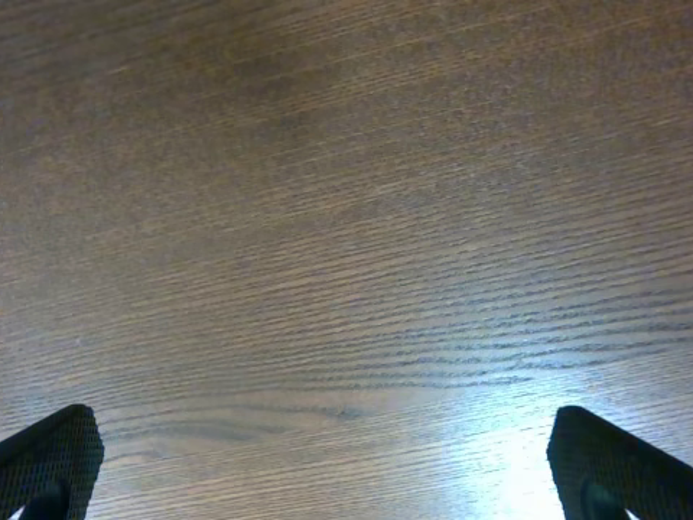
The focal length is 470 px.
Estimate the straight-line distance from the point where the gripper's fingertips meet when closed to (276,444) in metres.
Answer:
0.134

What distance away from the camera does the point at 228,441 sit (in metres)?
0.215

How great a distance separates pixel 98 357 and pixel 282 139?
0.425 ft

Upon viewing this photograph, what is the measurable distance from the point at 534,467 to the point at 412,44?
0.628ft

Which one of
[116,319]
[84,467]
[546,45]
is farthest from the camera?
[116,319]

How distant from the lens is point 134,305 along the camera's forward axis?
20.4 centimetres

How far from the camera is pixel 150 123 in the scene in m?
0.191

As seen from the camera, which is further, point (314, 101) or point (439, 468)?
point (439, 468)

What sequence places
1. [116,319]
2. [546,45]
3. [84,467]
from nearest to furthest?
[84,467] < [546,45] < [116,319]

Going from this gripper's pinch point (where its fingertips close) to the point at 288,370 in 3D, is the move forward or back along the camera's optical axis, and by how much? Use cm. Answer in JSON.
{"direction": "forward", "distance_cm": 11.4}

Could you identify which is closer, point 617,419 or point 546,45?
point 546,45

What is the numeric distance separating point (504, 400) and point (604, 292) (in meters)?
0.063

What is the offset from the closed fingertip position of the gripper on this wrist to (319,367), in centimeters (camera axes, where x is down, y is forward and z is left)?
(1.3, 11.4, 0.7)

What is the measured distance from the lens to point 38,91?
0.189m

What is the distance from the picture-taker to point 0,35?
0.608 ft

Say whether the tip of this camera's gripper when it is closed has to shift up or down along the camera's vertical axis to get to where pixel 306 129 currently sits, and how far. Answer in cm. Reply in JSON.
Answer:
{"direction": "up", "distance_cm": 8.8}

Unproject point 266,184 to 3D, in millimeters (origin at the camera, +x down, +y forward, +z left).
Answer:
(-32, 195, 34)

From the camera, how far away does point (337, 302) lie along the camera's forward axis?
204 mm

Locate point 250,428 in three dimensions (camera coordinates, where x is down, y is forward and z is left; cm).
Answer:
(7.8, 21.4, 4.5)

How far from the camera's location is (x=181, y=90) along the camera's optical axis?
189 millimetres

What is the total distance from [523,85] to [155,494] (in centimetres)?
24.6

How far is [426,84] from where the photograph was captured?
188 millimetres

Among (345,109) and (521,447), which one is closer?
(345,109)

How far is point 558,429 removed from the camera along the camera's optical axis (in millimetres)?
96

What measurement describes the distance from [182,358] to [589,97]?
0.203 metres

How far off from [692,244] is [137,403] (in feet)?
0.821

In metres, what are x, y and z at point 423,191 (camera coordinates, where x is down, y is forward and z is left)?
(-0.028, 0.195, -0.032)
